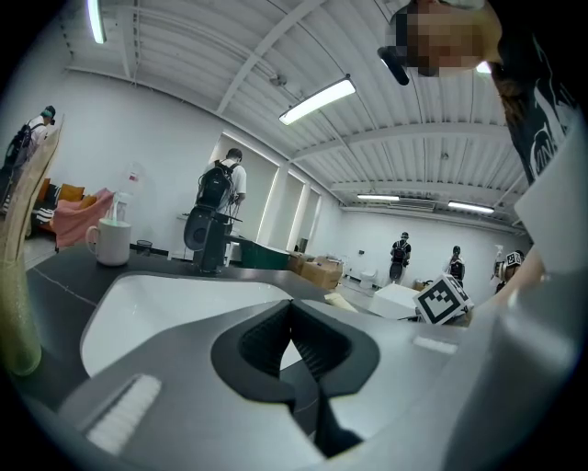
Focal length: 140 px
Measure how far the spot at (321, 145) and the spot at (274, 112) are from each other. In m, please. Approx. 1.123m
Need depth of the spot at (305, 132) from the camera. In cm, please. Approx. 231.7cm
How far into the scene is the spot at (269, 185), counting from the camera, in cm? Approx. 328.2cm
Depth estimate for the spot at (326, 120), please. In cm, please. Approx. 168.7cm
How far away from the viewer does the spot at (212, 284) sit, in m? Approx. 0.330m
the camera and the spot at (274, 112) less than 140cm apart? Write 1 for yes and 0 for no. 0
